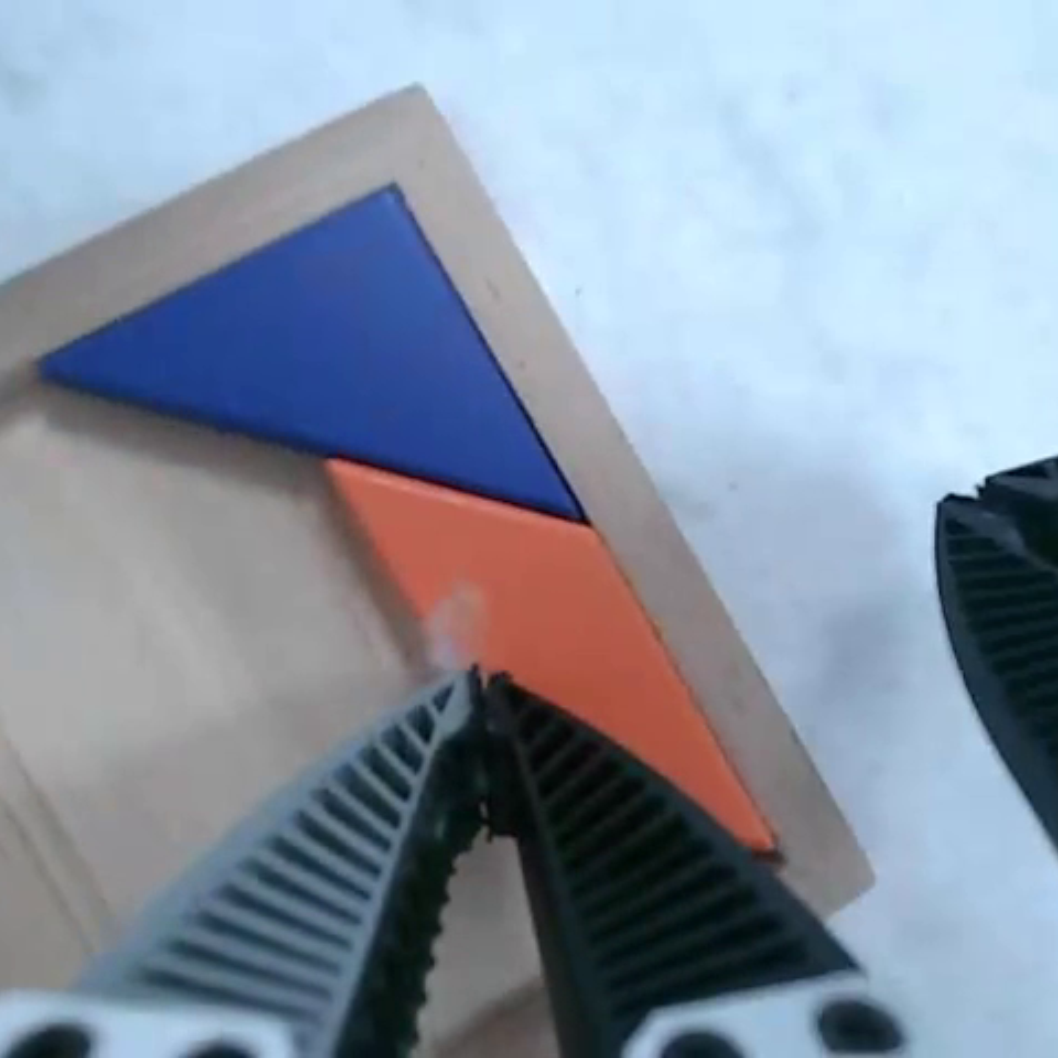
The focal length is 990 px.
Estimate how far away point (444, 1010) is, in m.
0.130
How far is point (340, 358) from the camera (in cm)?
12.2
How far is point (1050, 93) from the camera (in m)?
0.146
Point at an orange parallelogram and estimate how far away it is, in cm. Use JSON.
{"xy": [563, 622], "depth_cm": 12.5}
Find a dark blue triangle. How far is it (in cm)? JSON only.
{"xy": [331, 342], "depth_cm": 12.2}
